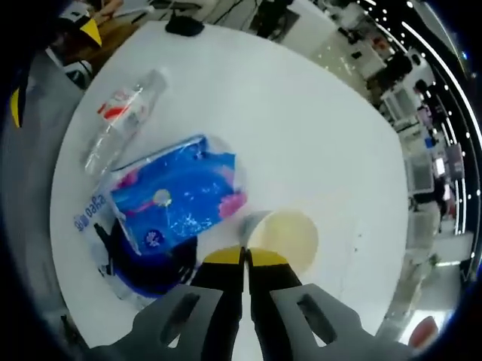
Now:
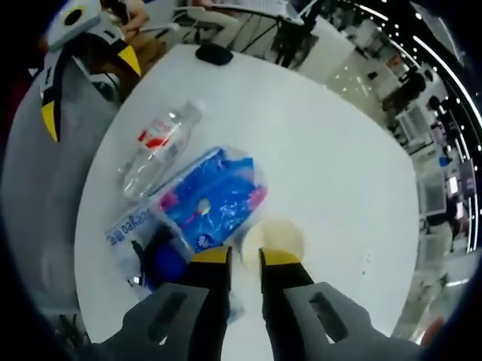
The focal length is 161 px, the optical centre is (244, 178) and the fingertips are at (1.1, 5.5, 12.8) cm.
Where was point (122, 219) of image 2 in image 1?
[87, 202]
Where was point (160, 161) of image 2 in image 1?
[120, 132]
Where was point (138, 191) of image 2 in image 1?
[100, 168]
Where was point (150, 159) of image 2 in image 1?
[108, 131]
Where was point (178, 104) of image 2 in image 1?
[143, 74]
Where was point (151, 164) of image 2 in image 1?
[110, 136]
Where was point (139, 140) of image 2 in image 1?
[98, 112]
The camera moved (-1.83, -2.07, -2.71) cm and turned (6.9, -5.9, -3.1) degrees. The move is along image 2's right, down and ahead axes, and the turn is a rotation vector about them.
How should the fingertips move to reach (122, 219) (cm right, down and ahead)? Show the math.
Match in image 1: (87, 202)
Lens distortion: too large to triangulate
Depth ~ 16.5 cm
Right of the camera ~ -16.4 cm
Down from the camera ~ 5.7 cm
Offset = (right, down, depth) - fingertips = (-16.4, 5.7, 16.5) - (1.1, 5.5, 12.8) = (-17.5, 0.2, 3.7) cm
Between the fingers? no
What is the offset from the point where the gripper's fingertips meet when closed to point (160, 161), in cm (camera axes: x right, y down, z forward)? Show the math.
Match in image 1: (120, 132)
Lens distortion: too large to triangulate
Depth ~ 18.1 cm
Right of the camera ~ -10.4 cm
Down from the camera ~ -2.1 cm
Offset = (right, down, depth) - fingertips = (-10.4, -2.1, 18.1) - (1.1, 5.5, 12.8) = (-11.5, -7.6, 5.3) cm
Between the fingers? no
